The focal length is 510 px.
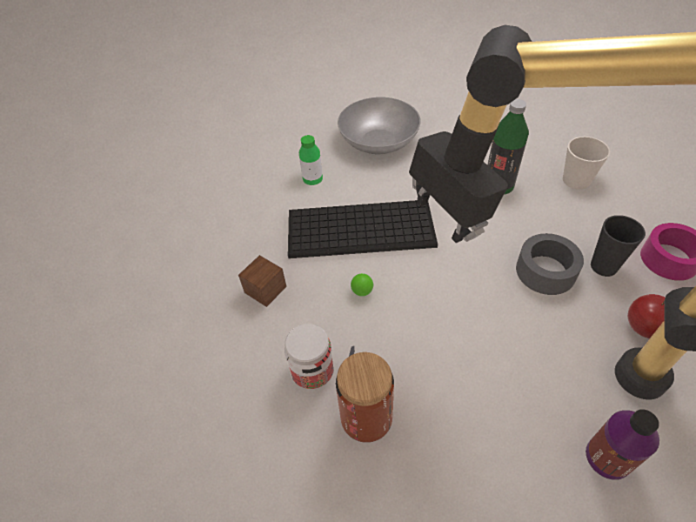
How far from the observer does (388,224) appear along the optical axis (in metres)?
1.051

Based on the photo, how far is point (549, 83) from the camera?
1.703 ft

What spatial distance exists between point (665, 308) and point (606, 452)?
0.706 feet

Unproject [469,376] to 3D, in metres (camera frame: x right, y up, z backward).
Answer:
(0.201, -0.191, -0.845)

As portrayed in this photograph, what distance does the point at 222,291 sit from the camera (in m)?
0.981

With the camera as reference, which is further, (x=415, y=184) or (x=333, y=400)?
(x=333, y=400)

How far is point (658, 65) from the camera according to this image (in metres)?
0.465

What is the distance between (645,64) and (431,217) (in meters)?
0.608

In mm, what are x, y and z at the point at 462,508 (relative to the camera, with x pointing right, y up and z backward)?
(161, -349, -718)

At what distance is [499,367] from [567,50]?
52.4 centimetres

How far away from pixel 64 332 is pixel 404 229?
67.6cm

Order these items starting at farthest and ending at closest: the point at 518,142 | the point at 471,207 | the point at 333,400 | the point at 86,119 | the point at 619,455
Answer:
the point at 86,119 → the point at 518,142 → the point at 333,400 → the point at 619,455 → the point at 471,207

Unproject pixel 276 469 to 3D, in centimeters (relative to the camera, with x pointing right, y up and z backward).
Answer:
(-10.8, -31.3, -76.4)

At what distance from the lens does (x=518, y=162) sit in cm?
105.0

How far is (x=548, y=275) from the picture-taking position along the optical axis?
2.984 ft

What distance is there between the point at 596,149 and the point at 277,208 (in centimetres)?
70.0

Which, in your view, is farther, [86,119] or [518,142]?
[86,119]

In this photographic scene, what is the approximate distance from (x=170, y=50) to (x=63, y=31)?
432mm

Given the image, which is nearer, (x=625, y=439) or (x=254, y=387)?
(x=625, y=439)

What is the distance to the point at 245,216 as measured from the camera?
1.110 m

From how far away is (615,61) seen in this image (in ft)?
1.570

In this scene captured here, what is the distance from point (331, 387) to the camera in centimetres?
84.4

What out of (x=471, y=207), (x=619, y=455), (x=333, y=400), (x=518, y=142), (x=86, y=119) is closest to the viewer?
(x=471, y=207)
